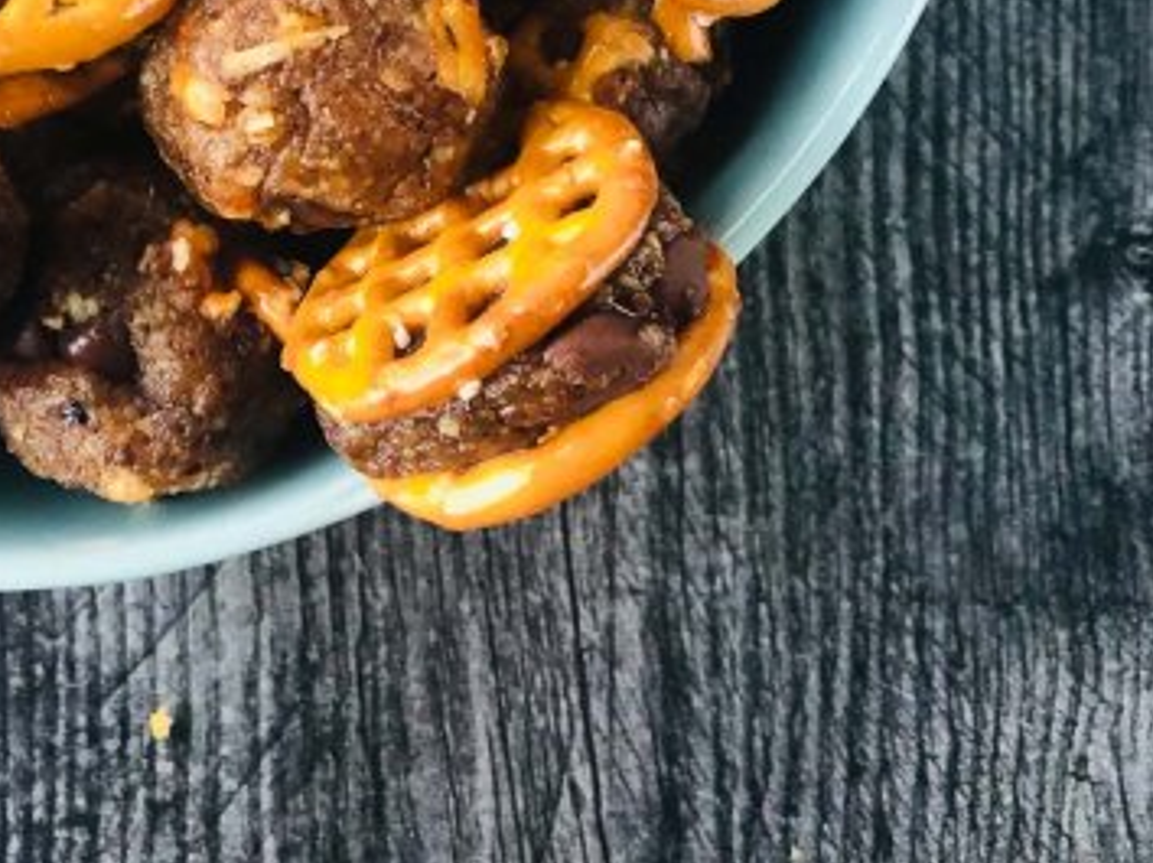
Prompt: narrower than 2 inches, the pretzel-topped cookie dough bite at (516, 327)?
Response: yep

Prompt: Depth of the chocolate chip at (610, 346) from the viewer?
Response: approx. 10.3 inches

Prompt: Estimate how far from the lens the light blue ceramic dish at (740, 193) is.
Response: approx. 11.2 inches

